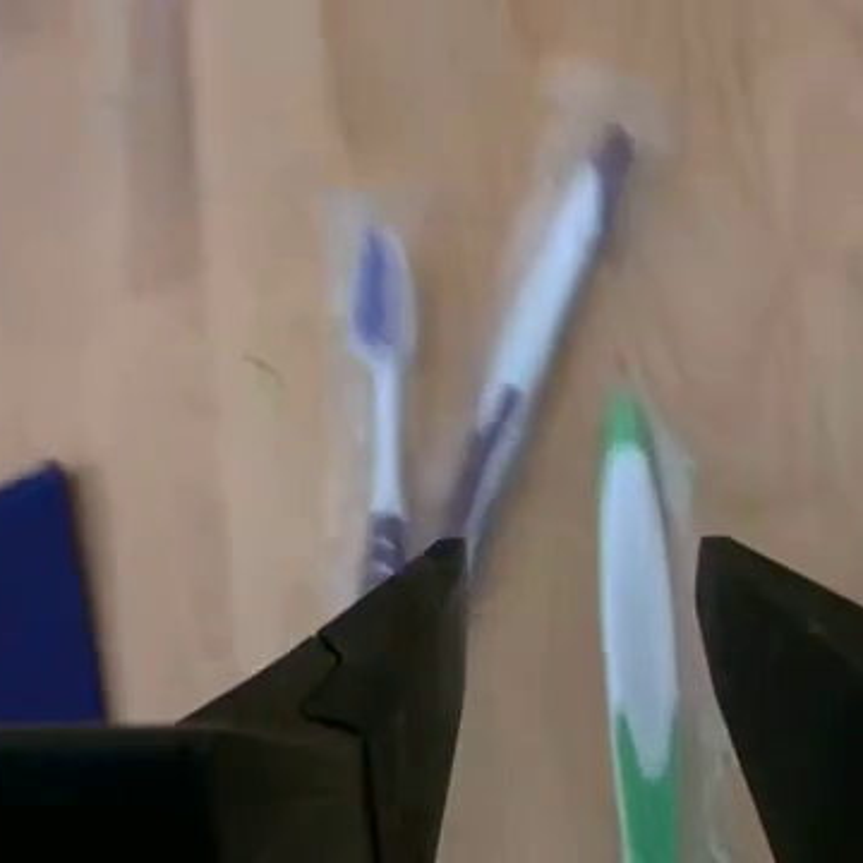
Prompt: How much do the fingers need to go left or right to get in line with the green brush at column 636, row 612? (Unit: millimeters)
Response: Right 15 millimeters

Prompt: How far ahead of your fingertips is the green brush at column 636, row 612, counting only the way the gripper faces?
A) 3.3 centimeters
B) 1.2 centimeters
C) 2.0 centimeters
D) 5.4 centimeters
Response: A) 3.3 centimeters

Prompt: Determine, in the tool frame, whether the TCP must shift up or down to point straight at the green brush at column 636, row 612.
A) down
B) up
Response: A) down

